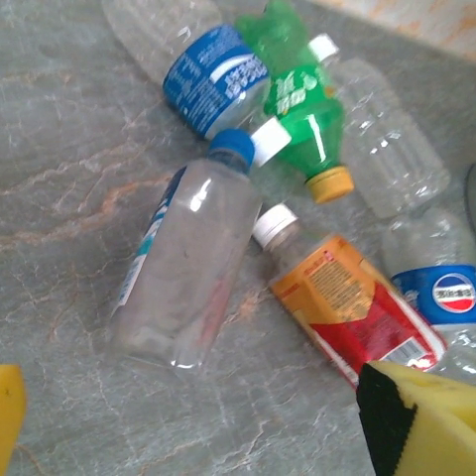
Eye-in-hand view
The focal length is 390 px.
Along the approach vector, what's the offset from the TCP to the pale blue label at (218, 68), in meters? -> roughly 0.197 m
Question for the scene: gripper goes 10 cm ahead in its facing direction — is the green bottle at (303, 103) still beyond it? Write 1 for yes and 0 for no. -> 1
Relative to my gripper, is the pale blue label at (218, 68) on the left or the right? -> right
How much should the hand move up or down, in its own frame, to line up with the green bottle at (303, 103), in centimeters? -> 3.9 cm up
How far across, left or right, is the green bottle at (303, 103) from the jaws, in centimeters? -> 8.0 cm right
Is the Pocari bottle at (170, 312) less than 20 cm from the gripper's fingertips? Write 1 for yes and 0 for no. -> 1
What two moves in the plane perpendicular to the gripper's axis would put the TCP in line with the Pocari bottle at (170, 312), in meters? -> 0.009 m left, 0.039 m down
